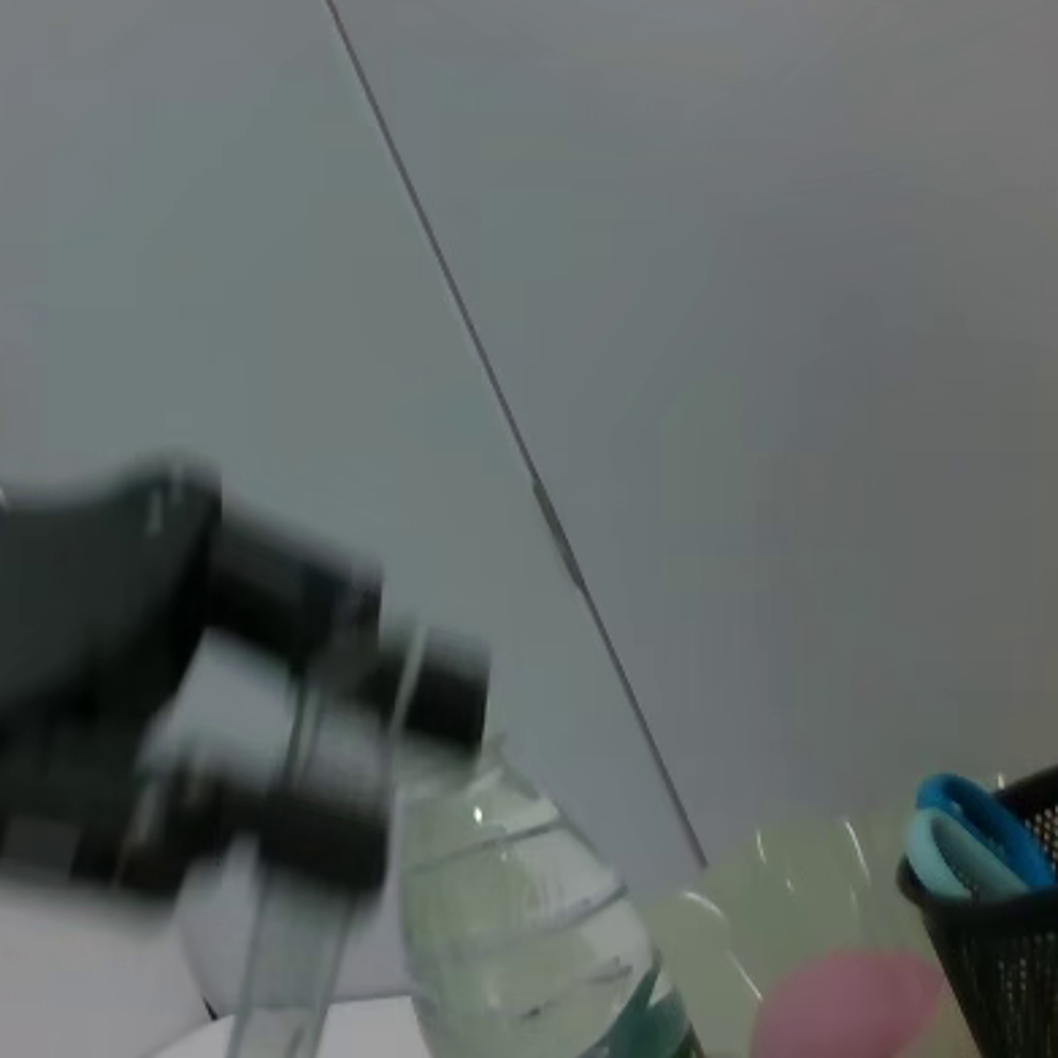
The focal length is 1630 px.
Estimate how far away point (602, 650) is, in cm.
68.7
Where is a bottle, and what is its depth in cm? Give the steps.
Pixel: (531, 948)
Opposite edges: (403, 932), (627, 895)
Size in the image = √((627 - 403)² + (932 - 895)²) = 227 px
Physical size ≈ 5.4 cm
Depth = focal length · physical size / size in the image = 1630 · 5.4 / 227 = 38.8 cm
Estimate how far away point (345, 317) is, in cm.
74.0
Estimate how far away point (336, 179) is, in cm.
72.1
